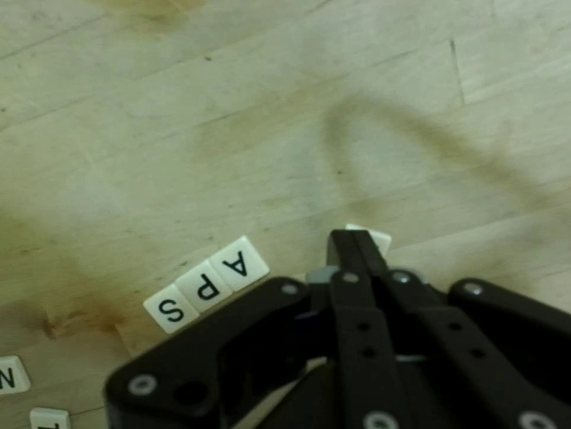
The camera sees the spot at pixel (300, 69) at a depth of 0.156 metres.
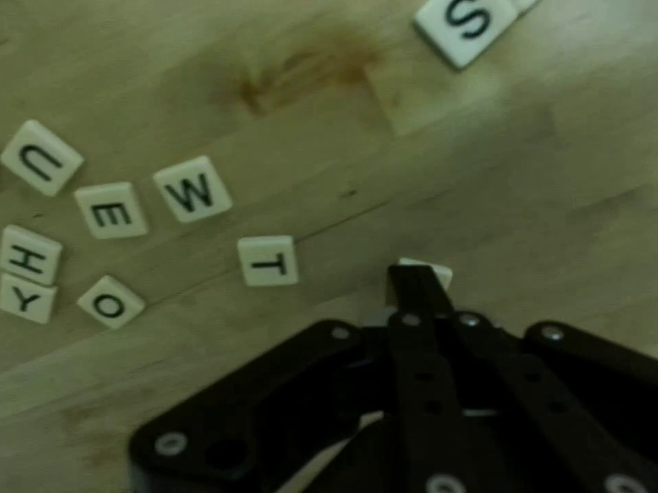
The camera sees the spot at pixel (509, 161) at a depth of 0.153 metres.
